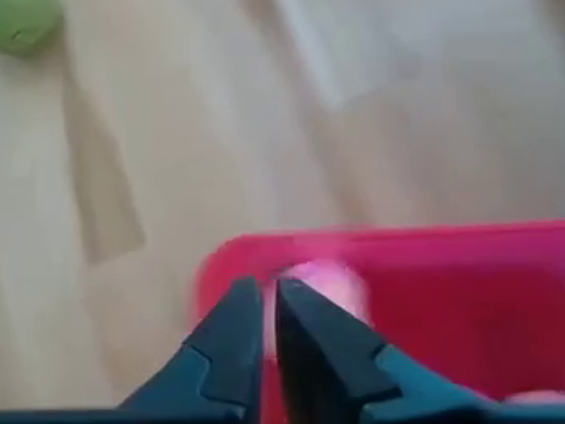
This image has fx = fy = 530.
The 3D distance between point 7,241 and point 299,25 comes to 16.8 cm.
The 3D distance between point 507,237 and point 73,345 comes to 18.2 cm.
The 3D distance between point 202,4 and point 497,182 comes to 14.4 cm.
Along the camera's viewing axis, point 497,182 is 20.0 cm out.
The distance from the camera to point 73,345 is 22.8 cm.
Of point 380,207 and point 7,241, the shallower in depth is point 380,207.
Depth comparison of point 202,4 and point 507,237: the farther is point 202,4.
